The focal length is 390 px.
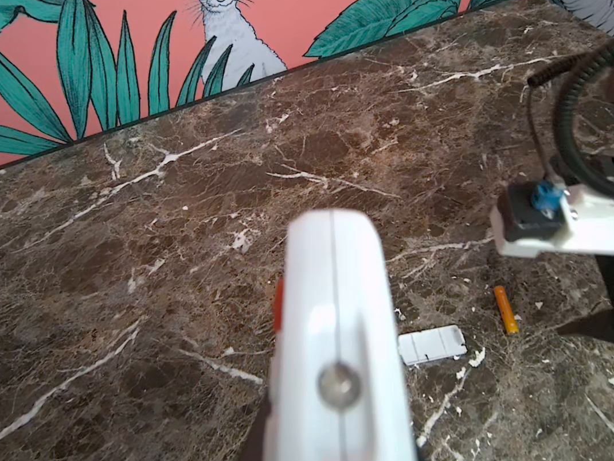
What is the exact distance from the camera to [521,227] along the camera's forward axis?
237 mm

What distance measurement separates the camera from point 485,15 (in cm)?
66.1

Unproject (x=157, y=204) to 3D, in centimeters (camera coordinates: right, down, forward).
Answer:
(-17.9, -3.2, 47.6)

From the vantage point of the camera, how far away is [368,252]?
3.13 inches

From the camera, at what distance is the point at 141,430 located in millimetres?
354

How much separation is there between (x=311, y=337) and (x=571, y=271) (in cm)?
43.0

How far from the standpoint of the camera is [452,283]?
1.315 feet

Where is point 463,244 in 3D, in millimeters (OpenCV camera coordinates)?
(173, 12, 422)

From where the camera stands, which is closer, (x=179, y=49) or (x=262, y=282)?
(x=262, y=282)

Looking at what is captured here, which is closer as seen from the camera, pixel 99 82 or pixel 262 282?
pixel 262 282

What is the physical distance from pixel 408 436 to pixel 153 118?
0.58 m

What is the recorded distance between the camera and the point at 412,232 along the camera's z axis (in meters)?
0.43

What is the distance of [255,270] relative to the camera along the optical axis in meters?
0.42

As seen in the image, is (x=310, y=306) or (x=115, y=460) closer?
(x=310, y=306)

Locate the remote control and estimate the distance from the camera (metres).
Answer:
(337, 322), 0.072 metres

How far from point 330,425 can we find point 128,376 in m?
0.36

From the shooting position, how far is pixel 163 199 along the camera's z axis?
480 millimetres

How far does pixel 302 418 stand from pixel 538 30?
786mm
